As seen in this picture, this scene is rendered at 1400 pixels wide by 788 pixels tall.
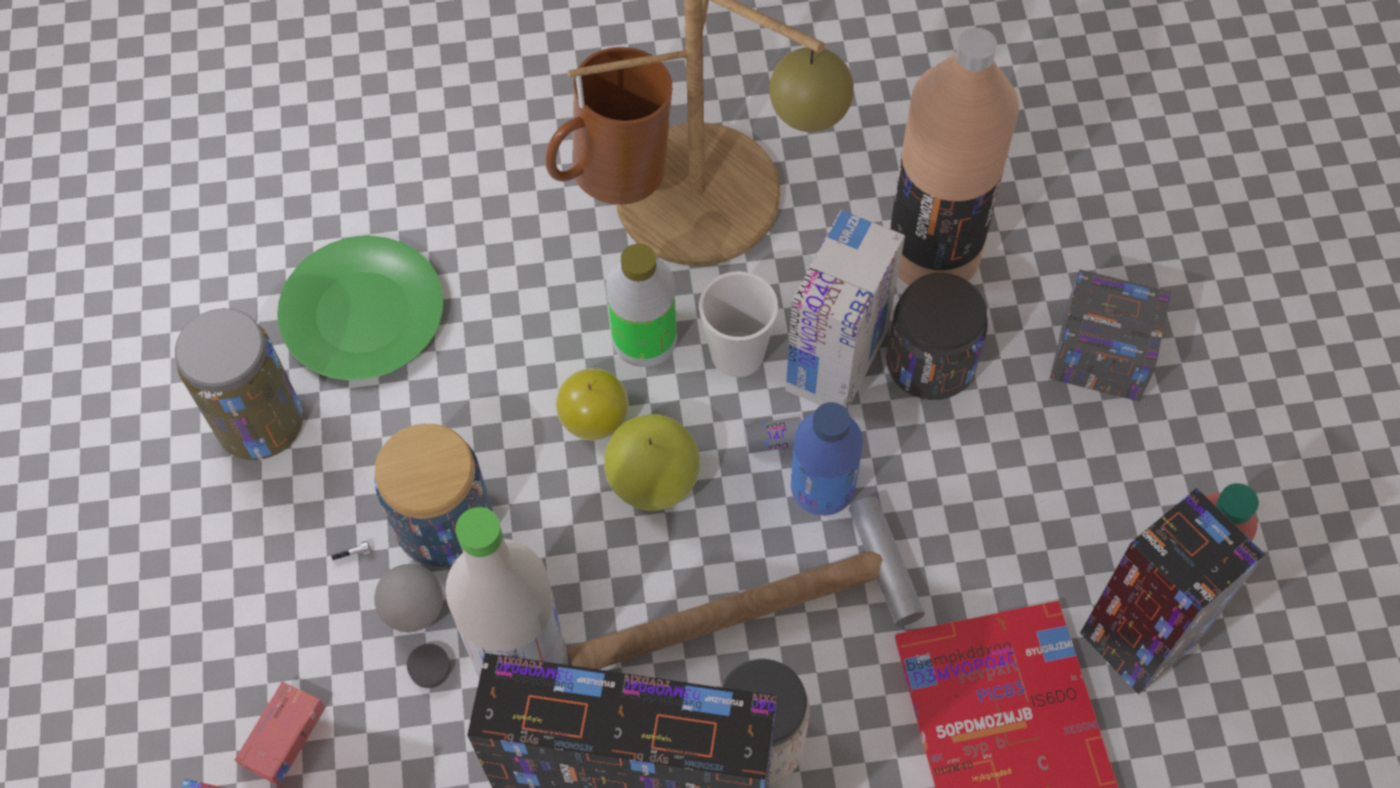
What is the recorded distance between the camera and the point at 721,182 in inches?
65.09

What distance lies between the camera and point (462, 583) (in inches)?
49.47

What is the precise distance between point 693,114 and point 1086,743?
0.627 metres

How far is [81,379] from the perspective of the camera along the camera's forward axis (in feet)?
5.193

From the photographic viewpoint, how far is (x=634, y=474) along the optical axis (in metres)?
1.461

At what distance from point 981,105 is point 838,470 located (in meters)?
0.314

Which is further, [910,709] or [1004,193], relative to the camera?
[1004,193]

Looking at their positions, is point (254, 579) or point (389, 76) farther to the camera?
point (389, 76)

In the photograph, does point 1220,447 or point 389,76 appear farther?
point 389,76

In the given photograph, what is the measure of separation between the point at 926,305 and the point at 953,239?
0.074 meters

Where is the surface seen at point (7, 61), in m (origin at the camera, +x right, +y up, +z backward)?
(-0.690, 0.332, -1.743)

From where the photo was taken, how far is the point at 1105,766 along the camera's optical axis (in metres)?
1.403

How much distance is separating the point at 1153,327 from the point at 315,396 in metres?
0.745

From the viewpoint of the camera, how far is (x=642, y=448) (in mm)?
1462

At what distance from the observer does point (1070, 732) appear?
1416 mm

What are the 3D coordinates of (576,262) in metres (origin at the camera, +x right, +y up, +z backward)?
(-0.115, 0.123, -1.632)

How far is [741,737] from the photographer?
112.6 cm

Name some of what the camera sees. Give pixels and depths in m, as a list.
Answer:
- hammer [773,597]: 1.456 m
